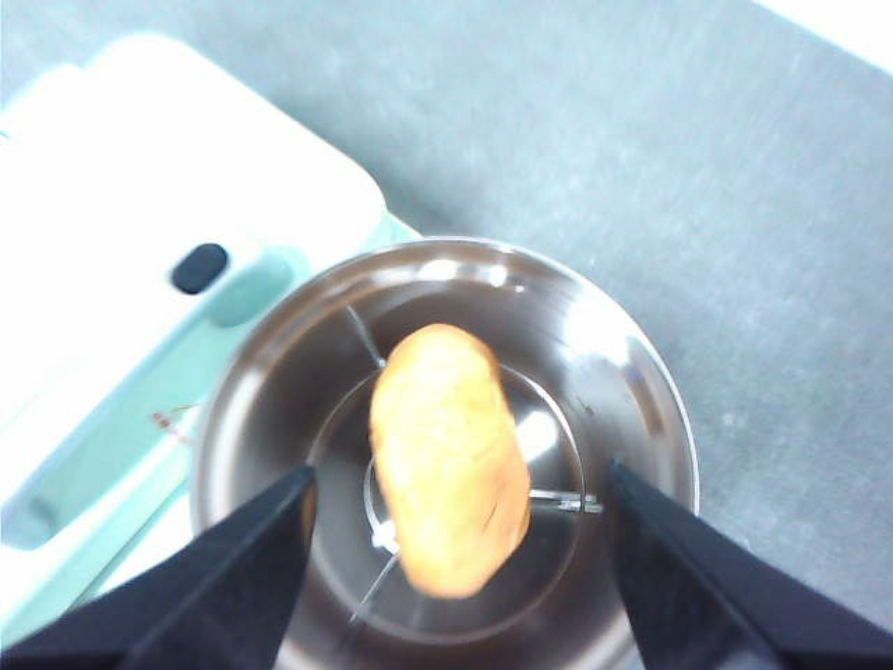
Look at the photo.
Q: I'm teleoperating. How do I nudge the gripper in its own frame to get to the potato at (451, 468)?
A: 0.3 cm left, 3.9 cm down and 6.4 cm forward
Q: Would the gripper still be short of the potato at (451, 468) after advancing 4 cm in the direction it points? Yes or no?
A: Yes
